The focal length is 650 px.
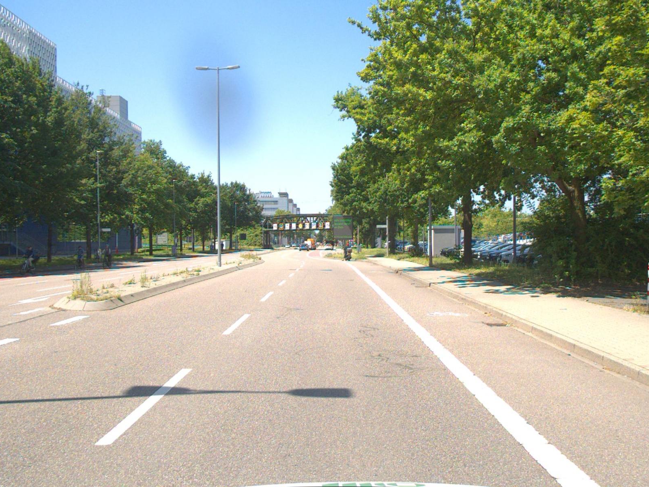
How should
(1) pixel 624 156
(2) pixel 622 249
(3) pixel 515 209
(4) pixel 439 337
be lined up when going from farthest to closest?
(3) pixel 515 209 > (2) pixel 622 249 > (1) pixel 624 156 > (4) pixel 439 337

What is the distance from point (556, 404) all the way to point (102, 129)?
70.1 m

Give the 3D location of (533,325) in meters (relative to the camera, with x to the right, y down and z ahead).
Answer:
(3.77, 1.41, 11.74)

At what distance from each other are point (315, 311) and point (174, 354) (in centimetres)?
613

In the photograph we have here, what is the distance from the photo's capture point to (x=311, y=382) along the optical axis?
23.7 ft

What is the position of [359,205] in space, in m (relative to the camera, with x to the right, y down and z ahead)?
(3.66, -3.88, 69.24)

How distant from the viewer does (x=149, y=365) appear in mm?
8072

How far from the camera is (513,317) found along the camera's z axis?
13.0 metres

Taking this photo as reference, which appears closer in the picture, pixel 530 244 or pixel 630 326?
pixel 630 326

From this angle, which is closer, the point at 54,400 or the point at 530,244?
the point at 54,400

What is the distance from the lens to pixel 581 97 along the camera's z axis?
1553 cm

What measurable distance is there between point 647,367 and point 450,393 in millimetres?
2761

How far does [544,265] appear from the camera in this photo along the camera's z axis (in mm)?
20881

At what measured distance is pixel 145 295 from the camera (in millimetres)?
17247

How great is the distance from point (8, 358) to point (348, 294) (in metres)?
12.1

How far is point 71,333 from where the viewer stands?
1088 cm

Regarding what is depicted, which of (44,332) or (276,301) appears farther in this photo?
(276,301)

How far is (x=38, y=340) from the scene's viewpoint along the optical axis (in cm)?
1006

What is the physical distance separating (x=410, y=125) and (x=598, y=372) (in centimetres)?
1435

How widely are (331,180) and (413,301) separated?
2272 inches

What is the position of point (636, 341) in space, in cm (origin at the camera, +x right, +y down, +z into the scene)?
(455, 135, 946)

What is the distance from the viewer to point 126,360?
856cm

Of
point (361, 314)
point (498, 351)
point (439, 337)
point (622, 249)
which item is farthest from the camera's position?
point (622, 249)
